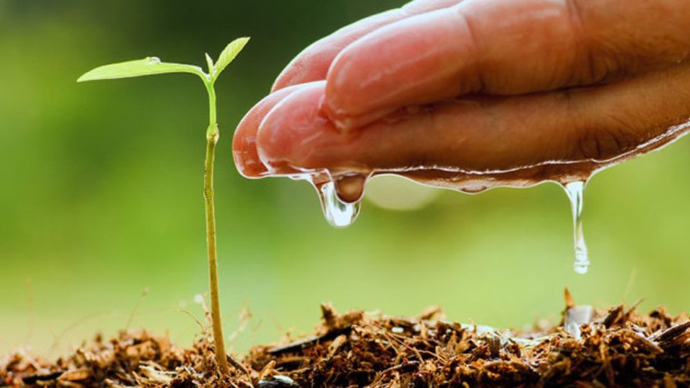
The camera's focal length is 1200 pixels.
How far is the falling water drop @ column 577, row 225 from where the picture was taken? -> approximately 0.272 m
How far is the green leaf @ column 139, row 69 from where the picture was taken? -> approximately 0.217 m
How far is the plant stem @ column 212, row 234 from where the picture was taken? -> approximately 0.219 m
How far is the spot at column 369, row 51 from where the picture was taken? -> approximately 0.208 m
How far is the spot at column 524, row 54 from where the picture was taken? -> approximately 0.215 m
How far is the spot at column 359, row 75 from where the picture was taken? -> approximately 0.208 m
